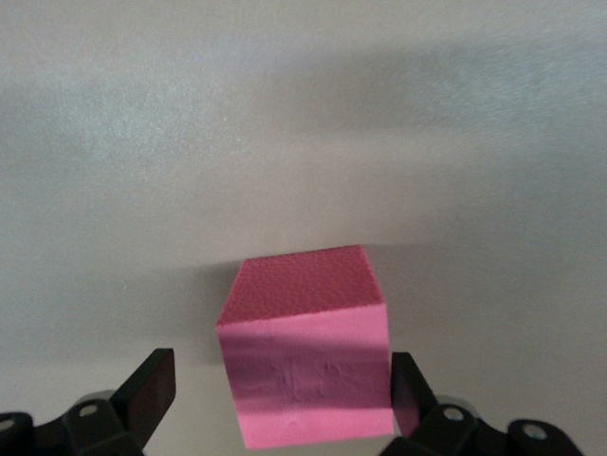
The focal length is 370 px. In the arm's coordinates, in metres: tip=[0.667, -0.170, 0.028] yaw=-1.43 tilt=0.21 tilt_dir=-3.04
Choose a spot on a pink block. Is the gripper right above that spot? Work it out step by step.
Pink block: pixel (309, 355)
Where the gripper would land: (283, 371)
Gap right in the picture ≈ 0.013 m
Gap up in the picture ≈ 0.025 m
Picture right, in the arm's axes = (cos(yaw), sin(yaw)) = (cos(-1.43), sin(-1.43)) = (0.140, -0.990)
Picture up, in the arm's axes = (-sin(yaw), cos(yaw)) = (0.990, 0.140)
Move = gap right × picture right + gap up × picture up = 0.013 × (0.140, -0.990) + 0.025 × (0.990, 0.140) = (0.027, -0.009) m
Goal = tip + move = (0.667, -0.170) + (0.027, -0.009) = (0.694, -0.179) m
Distance to move = √(0.027² + (-0.009)²) = 0.028 m
Lined up (within 0.02 m)? 0.028 ≥ 0.02, so no
